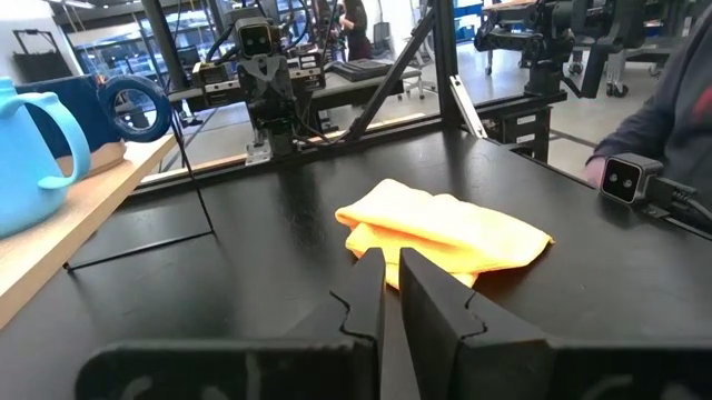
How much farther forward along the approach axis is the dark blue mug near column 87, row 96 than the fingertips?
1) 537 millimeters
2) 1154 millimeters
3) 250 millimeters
3
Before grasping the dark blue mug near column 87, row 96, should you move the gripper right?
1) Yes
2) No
2
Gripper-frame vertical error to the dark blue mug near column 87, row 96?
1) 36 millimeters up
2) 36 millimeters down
1
